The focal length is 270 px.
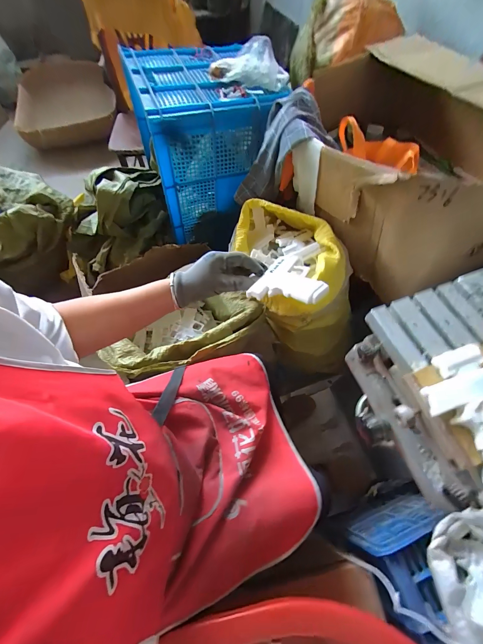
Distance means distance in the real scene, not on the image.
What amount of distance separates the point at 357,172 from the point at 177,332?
2.340ft

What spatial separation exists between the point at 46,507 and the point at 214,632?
37.4cm

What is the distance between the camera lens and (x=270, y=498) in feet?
1.61

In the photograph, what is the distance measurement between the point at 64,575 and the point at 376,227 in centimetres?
82.8

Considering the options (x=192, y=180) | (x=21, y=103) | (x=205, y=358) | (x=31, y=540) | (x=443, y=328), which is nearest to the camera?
(x=31, y=540)

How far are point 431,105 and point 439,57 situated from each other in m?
0.18

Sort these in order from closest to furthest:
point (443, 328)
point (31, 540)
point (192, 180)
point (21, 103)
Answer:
point (31, 540), point (443, 328), point (192, 180), point (21, 103)

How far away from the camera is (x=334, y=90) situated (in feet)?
2.74

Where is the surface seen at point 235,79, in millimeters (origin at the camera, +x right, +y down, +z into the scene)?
(-20, -789, 872)

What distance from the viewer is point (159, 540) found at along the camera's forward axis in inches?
10.76

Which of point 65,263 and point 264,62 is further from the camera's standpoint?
point 65,263

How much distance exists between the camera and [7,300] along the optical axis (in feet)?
0.78

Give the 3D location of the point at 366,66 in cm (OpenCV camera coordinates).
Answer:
(36.2, -73.9, 77.7)

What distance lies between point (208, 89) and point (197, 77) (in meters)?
0.08

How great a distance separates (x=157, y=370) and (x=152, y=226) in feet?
2.25

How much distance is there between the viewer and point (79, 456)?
202mm

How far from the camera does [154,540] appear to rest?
0.27m

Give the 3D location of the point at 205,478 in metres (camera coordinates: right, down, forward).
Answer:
(-0.064, 0.280, 0.479)

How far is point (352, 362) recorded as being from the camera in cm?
37.0

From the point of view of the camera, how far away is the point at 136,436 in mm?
283

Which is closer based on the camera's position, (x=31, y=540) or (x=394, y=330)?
(x=31, y=540)

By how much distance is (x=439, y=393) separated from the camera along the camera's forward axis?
0.828 ft

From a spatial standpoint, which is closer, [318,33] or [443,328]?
[443,328]
